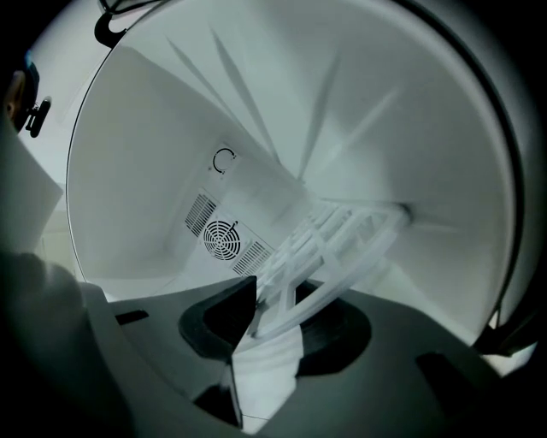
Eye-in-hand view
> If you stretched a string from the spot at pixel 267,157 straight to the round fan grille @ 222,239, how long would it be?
16.7 cm
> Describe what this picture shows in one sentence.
A wide-angle view looks into a pale, smooth-walled container with vents at the far end, while dark gripper fingers hold a white slatted rack at its opening.
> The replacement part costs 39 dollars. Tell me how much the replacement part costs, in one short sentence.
The replacement part costs 39 dollars.
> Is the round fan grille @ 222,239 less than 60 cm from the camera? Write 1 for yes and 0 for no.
1
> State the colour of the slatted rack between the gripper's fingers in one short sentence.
The rack is white.
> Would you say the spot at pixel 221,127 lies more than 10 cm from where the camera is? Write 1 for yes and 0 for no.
1
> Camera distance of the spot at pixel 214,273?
25.7 cm
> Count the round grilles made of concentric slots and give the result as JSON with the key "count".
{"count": 1}
